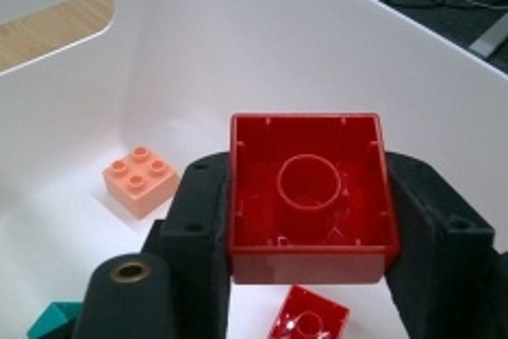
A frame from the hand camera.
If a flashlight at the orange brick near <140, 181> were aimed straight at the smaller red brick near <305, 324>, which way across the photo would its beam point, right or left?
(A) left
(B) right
(B)
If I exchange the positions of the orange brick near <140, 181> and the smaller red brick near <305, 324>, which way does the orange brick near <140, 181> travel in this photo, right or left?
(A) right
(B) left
(A)
